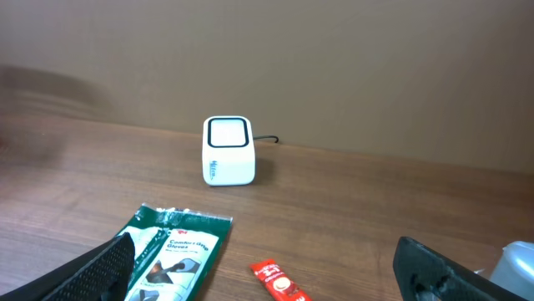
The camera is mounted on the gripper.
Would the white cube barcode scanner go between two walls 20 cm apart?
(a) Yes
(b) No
a
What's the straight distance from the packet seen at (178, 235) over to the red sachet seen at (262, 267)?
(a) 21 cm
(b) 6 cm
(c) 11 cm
c
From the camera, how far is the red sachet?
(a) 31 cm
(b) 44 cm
a
